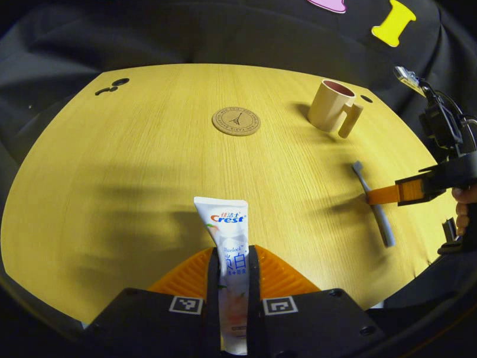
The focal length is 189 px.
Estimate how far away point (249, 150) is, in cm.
30.3
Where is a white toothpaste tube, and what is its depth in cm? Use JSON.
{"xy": [229, 232], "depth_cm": 13.2}
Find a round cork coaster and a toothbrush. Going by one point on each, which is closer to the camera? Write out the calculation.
Round cork coaster: pixel (236, 121), depth: about 34.2 cm
Toothbrush: pixel (382, 224), depth: about 22.6 cm
Depths: 22.6 < 34.2
Closer: toothbrush
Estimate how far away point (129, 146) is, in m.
0.275
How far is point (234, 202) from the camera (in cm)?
14.5
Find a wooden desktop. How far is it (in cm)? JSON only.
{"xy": [124, 185], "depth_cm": 22.9}
